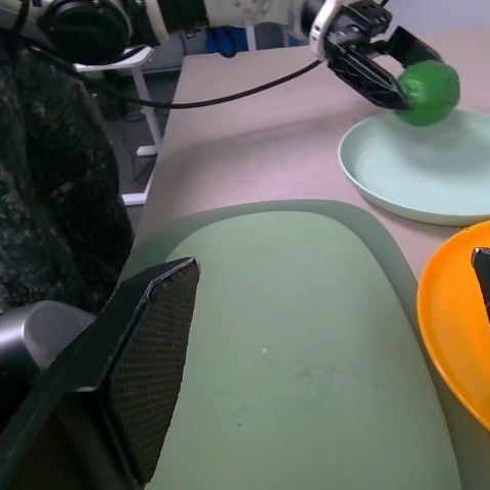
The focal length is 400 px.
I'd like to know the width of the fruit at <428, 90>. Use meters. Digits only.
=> 0.050
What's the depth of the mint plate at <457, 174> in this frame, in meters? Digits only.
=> 0.372
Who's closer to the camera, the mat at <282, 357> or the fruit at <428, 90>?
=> mat
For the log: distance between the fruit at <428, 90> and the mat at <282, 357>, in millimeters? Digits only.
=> 251
